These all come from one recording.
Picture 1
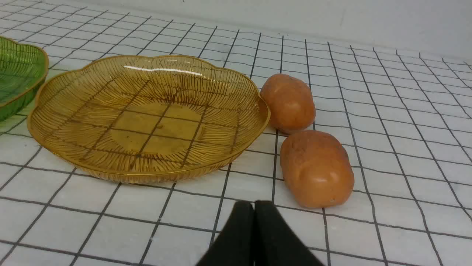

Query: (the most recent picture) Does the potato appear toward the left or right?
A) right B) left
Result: A)
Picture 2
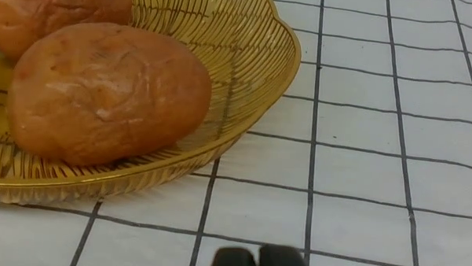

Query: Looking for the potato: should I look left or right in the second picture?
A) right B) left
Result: B)
